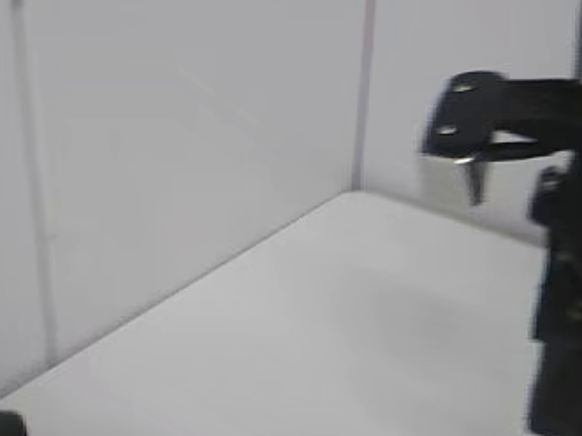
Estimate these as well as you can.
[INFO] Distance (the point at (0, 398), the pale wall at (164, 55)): 9.6 inches.
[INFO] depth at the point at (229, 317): 24.9 inches.
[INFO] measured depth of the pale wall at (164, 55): 22.7 inches.
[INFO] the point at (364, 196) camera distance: 32.8 inches.
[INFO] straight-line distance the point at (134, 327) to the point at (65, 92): 7.2 inches.
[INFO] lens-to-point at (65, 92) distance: 20.3 inches.
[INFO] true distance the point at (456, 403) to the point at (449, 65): 12.9 inches.
